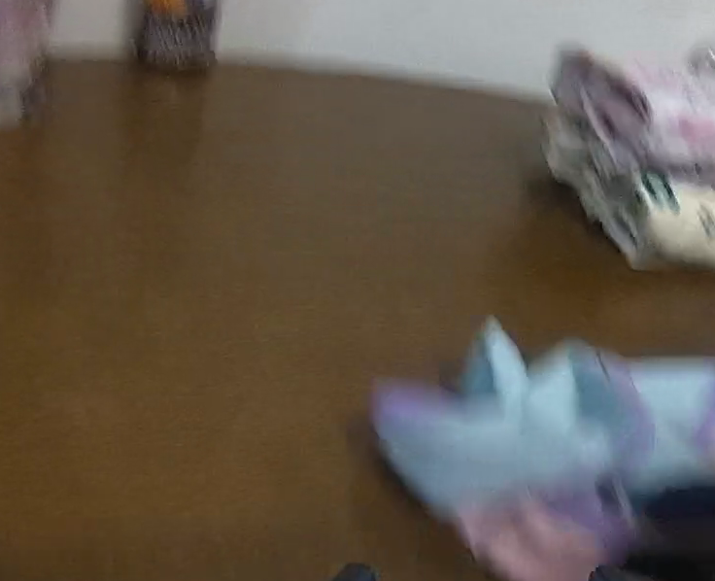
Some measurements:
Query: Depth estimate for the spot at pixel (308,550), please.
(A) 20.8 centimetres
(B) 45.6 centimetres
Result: (A) 20.8 centimetres
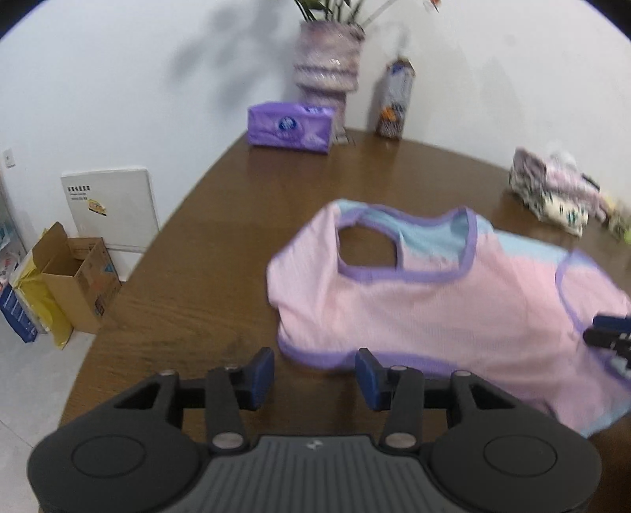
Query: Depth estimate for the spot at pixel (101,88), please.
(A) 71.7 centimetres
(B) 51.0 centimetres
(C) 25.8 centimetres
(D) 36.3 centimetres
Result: (B) 51.0 centimetres
